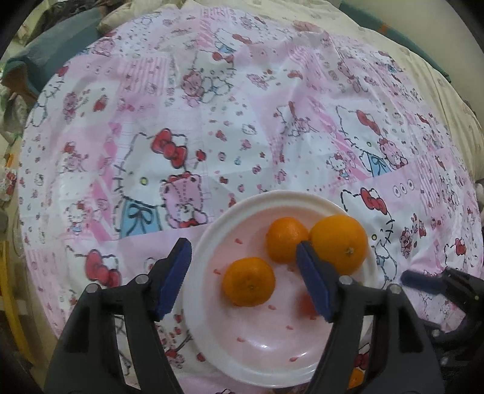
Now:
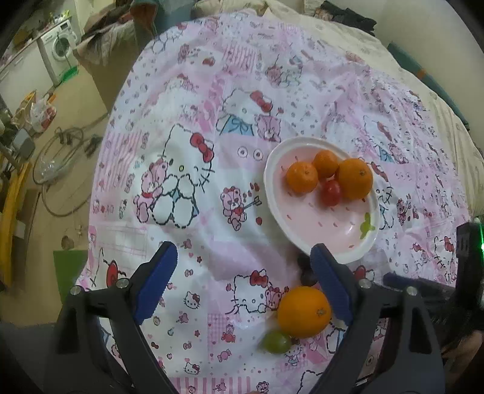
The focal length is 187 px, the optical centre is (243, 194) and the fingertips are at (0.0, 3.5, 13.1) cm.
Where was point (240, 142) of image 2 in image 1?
[143, 251]
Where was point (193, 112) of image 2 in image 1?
[81, 214]
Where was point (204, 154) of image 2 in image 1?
[108, 284]
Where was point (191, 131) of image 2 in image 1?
[83, 255]
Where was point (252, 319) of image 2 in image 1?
out of view
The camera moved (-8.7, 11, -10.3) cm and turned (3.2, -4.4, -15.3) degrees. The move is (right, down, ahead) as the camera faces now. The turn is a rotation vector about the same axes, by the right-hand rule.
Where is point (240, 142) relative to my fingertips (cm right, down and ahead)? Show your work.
In image 1: (143, 251)
Lens distortion: too large to triangulate
Depth ≈ 26.1 cm
Right of the camera ≈ -0.4 cm
Down from the camera ≈ -7.5 cm
From the fingertips = (right, down, depth) − fingertips = (-0.4, -7.5, 26.1) − (0.0, 3.5, 13.1) = (-0.4, -11.0, 13.0) cm
Is that point where the fingertips would close? no
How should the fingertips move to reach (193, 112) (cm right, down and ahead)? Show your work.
In image 1: (81, 214)
Lens distortion: too large to triangulate
Depth ≈ 26.1 cm
Right of the camera ≈ -7.7 cm
Down from the camera ≈ -12.7 cm
From the fingertips = (right, down, depth) − fingertips = (-7.7, -12.7, 26.1) − (0.0, 3.5, 13.1) = (-7.7, -16.2, 13.0) cm
Is that point where the fingertips would close? no
